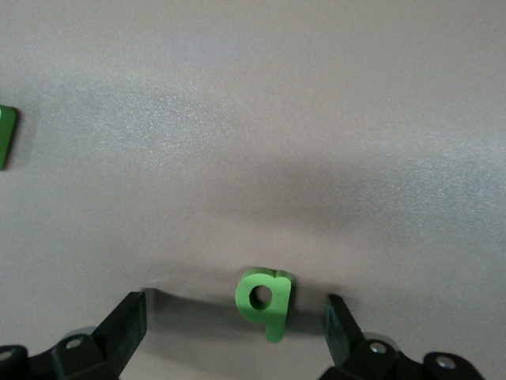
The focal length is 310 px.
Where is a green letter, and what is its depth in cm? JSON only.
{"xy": [269, 313], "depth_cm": 13.8}
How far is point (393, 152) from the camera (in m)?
0.132
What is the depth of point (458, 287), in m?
0.138
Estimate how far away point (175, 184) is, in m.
0.141
